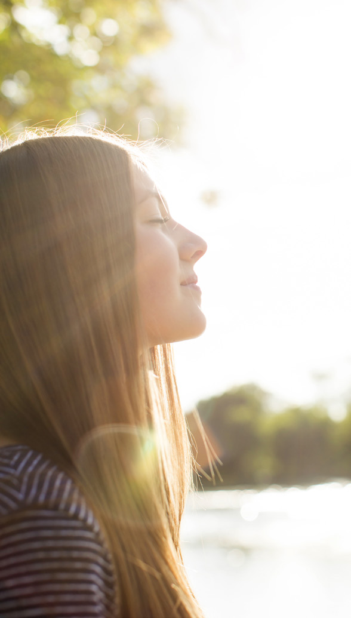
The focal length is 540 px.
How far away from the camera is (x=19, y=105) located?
4875 mm

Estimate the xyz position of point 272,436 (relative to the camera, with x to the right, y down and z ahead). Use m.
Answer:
(11.96, 15.67, 67.12)

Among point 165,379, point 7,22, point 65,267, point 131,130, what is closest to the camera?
point 65,267

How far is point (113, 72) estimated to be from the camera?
5.35 meters

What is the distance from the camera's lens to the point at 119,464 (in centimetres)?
134

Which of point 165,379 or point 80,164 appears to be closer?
point 80,164

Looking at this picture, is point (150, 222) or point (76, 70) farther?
point (76, 70)

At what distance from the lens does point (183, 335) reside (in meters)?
1.82

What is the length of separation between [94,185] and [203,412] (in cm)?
6997

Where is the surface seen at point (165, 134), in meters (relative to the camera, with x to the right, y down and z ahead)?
(-0.11, -1.78, 5.55)

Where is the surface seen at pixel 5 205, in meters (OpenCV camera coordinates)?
(-0.49, -0.30, 1.56)

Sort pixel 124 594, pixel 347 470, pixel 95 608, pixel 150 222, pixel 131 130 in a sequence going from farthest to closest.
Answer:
pixel 347 470 → pixel 131 130 → pixel 150 222 → pixel 124 594 → pixel 95 608

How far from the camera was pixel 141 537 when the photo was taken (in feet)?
4.23

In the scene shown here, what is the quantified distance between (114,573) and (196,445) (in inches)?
69.2

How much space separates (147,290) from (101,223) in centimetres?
25

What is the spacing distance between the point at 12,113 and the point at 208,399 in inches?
2720

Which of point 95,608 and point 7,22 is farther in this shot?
point 7,22

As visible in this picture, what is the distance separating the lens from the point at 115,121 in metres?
5.34

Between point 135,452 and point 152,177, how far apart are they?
0.95 metres

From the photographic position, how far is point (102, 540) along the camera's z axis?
104 cm

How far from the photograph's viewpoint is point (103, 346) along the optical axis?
148cm

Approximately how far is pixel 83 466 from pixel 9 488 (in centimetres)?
23

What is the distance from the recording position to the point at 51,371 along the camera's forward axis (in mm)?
1406
